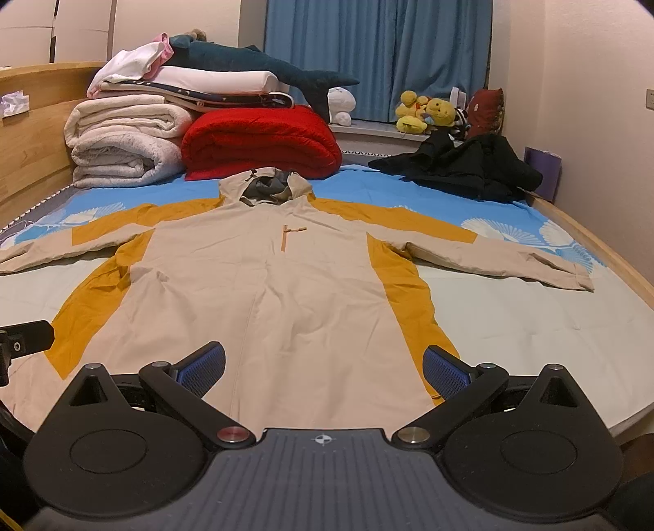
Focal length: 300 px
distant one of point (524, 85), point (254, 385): Point (524, 85).
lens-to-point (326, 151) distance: 100.8 cm.
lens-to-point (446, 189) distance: 104.7 cm.
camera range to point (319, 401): 31.6 cm.
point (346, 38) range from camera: 167.3 cm.
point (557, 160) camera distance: 113.2 cm.
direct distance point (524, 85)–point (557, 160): 48.1 cm.
